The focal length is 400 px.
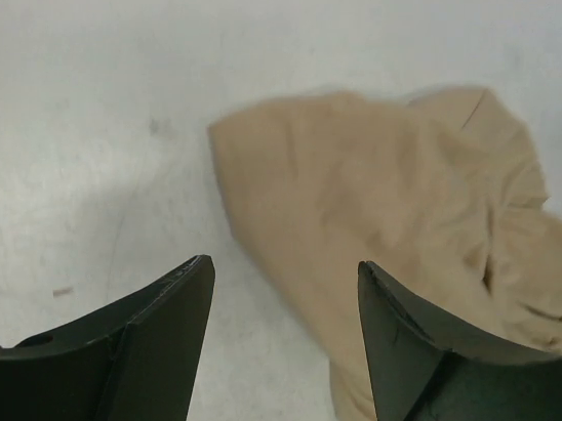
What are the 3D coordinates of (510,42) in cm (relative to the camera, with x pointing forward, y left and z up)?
(44.0, -25.6, 18.8)

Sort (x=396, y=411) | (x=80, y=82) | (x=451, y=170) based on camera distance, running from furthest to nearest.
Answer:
(x=451, y=170), (x=80, y=82), (x=396, y=411)

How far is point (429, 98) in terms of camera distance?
397 millimetres

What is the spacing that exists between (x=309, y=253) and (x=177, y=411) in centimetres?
24.1

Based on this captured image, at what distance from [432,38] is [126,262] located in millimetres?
352

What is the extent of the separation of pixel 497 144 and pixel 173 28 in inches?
13.63

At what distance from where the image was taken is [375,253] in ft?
1.213

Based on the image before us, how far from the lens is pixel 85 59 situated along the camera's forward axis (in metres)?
0.283

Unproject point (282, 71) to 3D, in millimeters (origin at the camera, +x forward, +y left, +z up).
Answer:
(338, -2, 116)

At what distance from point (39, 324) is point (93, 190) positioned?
0.097 m

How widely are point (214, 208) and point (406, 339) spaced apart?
0.816 feet

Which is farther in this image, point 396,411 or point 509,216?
point 509,216

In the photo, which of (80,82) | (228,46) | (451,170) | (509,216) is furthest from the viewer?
(509,216)

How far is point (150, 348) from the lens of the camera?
0.296 ft

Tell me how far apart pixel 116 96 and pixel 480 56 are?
36.4cm

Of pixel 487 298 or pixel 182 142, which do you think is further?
pixel 487 298

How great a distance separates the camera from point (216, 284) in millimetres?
317

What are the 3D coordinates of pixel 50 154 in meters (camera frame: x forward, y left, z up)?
(0.275, 0.154, 0.038)

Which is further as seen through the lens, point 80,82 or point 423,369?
point 80,82

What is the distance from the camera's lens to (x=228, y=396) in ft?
1.048

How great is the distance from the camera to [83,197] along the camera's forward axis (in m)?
0.282

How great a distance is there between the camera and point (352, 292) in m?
0.362

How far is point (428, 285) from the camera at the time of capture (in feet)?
1.274
